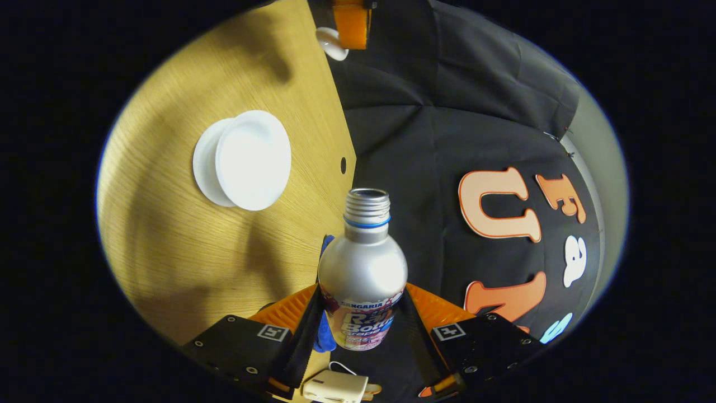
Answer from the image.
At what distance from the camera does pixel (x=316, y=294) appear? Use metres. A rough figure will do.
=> approximately 0.11 metres
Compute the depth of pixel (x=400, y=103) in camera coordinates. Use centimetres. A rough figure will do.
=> approximately 53 centimetres
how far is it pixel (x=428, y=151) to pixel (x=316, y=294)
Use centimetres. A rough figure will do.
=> approximately 59 centimetres
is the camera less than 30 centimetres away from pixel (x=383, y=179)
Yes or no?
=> no
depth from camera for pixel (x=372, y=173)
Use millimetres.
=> approximately 602 millimetres
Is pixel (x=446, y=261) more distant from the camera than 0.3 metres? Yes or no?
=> yes
